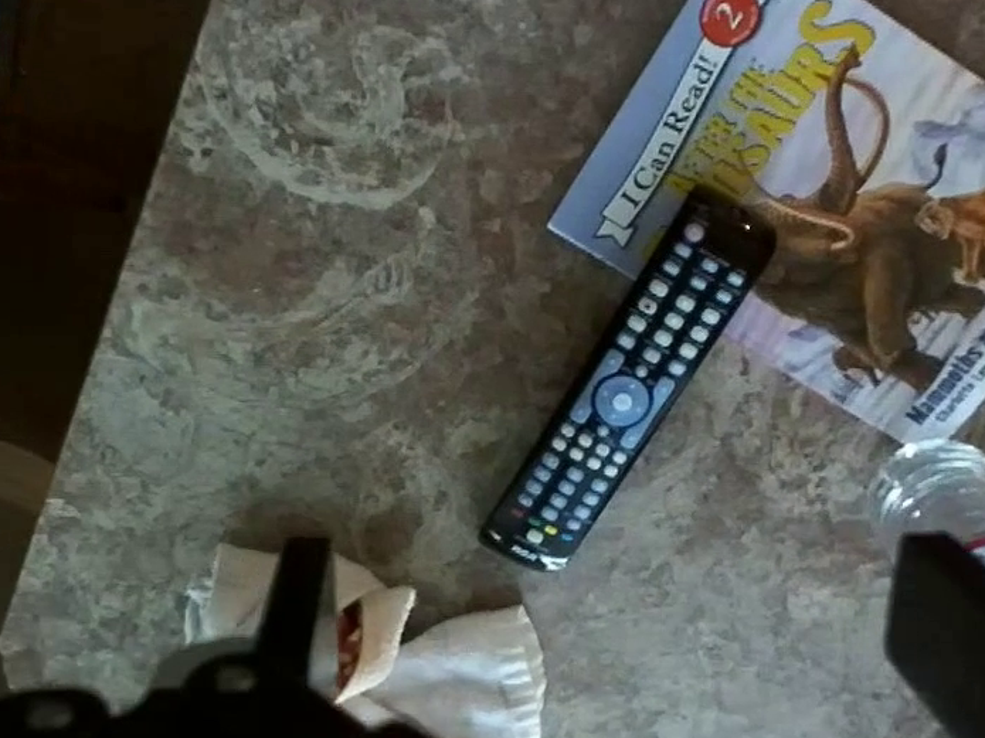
Width-wise, the black remote control comes in at 1.8 inches.
Physically, the black remote control is about 8.0 inches in length.
Ranking the bundled white cloth and the magazine by depth, the farther comes out as the bundled white cloth.
The distance of the magazine at x=950, y=217 from the bundled white cloth at x=458, y=680 is about 13.2 inches.
